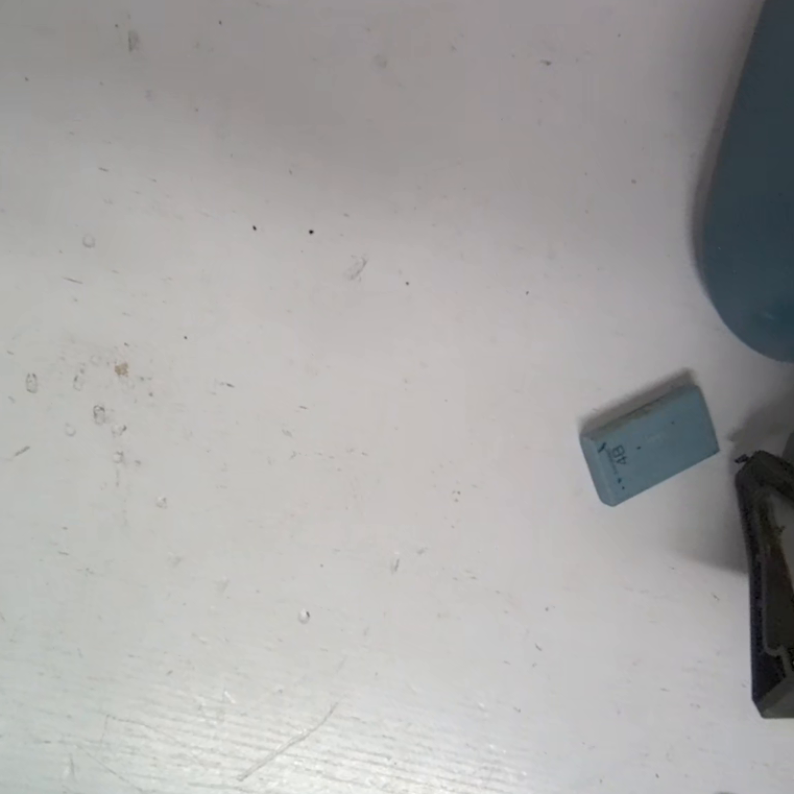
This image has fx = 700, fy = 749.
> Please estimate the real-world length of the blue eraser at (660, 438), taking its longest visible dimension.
1.9 inches
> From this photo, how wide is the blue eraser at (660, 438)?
1.0 inches
